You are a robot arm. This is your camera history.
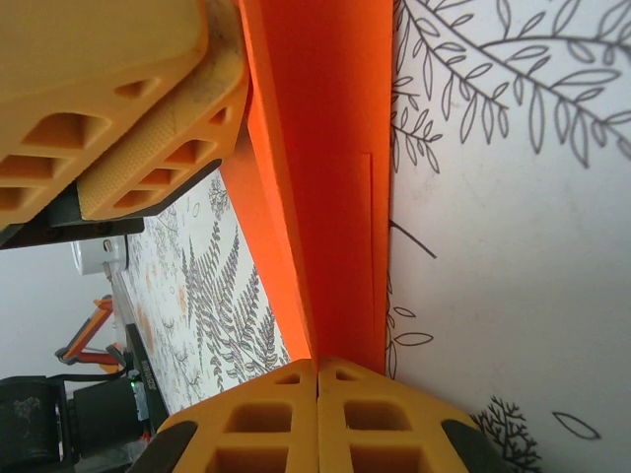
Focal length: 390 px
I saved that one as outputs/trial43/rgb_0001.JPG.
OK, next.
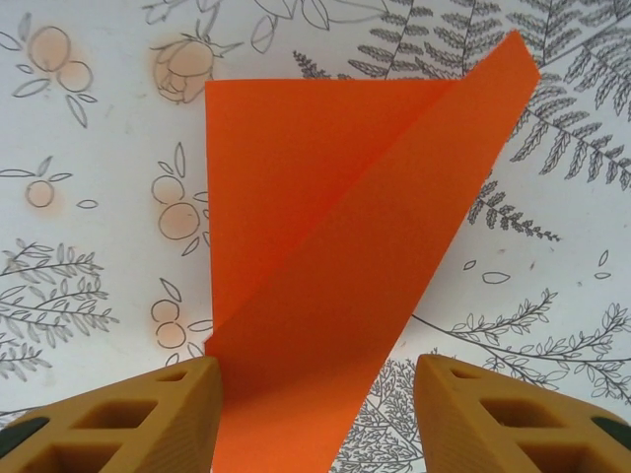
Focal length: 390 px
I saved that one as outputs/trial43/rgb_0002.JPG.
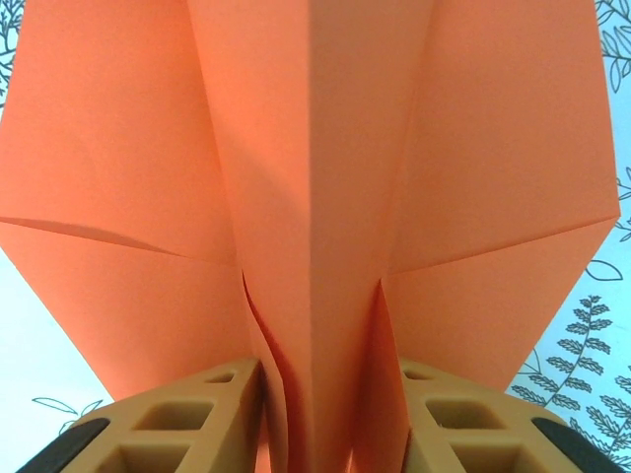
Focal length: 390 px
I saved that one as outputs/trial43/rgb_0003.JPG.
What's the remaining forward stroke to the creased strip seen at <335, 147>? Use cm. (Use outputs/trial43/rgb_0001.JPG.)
0.9 centimetres
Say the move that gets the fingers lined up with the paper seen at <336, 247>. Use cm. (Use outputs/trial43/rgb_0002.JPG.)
Right 0.4 centimetres, up 2.7 centimetres
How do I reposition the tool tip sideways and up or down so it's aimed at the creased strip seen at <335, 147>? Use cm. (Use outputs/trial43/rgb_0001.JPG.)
Right 0.3 centimetres, up 5.3 centimetres
